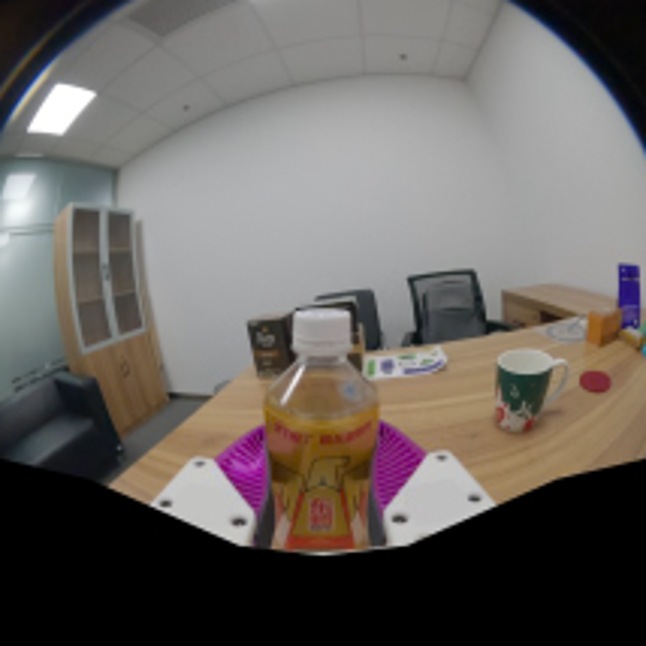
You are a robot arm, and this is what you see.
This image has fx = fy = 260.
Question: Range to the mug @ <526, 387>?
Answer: 0.24 metres

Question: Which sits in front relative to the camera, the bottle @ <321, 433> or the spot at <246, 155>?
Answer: The bottle @ <321, 433>

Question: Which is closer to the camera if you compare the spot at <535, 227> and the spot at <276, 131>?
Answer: The spot at <535, 227>

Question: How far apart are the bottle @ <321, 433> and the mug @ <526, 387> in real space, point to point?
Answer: 0.29 metres

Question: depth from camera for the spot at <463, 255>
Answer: 1.59 metres

